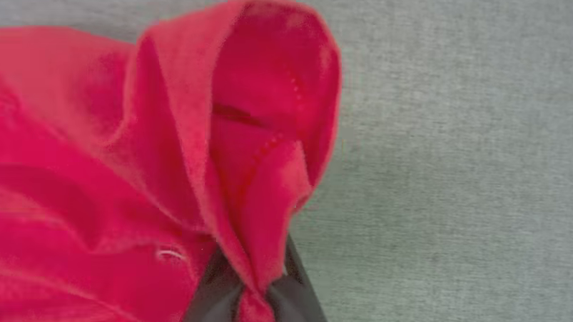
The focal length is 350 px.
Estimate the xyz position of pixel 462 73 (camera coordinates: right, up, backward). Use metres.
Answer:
(0.070, 0.035, -0.152)

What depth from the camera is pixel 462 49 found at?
0.502 ft

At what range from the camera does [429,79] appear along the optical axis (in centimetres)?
15.0

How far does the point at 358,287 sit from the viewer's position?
14.3cm

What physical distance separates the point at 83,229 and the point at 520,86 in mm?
183

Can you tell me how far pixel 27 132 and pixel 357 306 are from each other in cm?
14.6

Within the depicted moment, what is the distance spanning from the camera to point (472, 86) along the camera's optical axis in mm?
153

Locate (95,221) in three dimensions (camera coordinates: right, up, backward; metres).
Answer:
(-0.072, -0.022, -0.124)

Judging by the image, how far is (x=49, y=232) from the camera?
125 mm

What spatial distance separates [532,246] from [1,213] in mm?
216

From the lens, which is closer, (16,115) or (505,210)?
(16,115)

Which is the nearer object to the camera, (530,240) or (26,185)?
(26,185)

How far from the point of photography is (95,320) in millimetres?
127

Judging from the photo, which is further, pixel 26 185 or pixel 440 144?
pixel 440 144

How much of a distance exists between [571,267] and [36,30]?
0.778 ft

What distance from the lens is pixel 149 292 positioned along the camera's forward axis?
12.5 cm

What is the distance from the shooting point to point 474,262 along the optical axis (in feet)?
0.494

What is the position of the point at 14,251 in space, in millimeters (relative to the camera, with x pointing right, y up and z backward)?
(-103, -34, -120)

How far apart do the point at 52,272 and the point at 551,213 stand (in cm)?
20.4

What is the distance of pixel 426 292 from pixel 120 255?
0.125m

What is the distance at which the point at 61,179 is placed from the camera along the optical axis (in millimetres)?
125
